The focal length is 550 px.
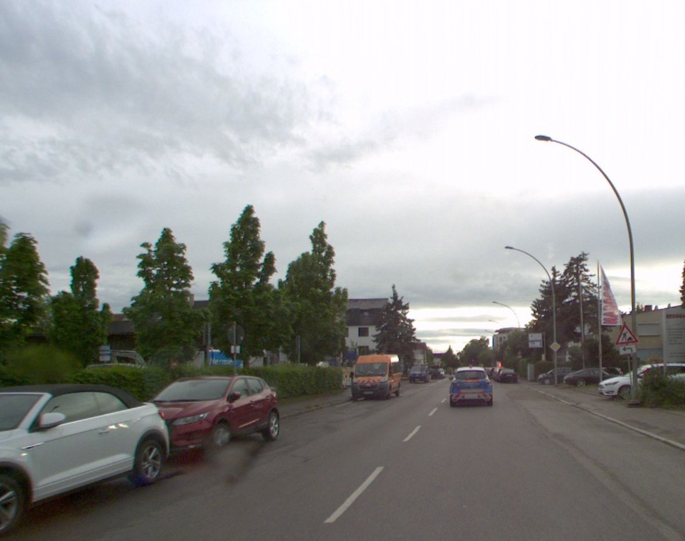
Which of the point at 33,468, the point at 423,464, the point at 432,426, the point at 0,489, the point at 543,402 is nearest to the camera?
the point at 0,489

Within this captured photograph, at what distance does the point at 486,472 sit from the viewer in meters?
7.30

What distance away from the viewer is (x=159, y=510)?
6.77 m

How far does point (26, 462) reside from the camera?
21.7ft

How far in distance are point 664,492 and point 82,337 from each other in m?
44.9

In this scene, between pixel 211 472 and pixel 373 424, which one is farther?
pixel 373 424

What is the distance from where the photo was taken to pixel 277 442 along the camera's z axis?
12.8 m

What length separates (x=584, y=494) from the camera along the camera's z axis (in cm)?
569

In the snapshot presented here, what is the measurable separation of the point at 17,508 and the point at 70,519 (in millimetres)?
660

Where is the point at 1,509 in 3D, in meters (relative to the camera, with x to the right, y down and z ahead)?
(-3.36, 2.45, 6.29)

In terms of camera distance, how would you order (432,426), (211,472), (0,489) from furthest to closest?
(432,426) > (211,472) > (0,489)

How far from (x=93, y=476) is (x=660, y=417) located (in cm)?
1280

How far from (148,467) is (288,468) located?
6.49ft

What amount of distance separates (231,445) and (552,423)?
25.5ft

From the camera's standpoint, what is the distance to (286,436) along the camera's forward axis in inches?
537

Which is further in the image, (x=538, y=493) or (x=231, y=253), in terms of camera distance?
(x=231, y=253)

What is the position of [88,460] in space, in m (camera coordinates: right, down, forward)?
(-3.04, 2.36, 7.48)

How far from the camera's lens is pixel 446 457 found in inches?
346

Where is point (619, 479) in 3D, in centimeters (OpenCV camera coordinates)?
(361, 266, 639)

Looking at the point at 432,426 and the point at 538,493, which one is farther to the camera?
the point at 432,426

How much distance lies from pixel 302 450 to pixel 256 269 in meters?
15.4

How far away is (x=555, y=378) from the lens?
145 feet

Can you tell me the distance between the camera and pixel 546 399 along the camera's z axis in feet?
76.4
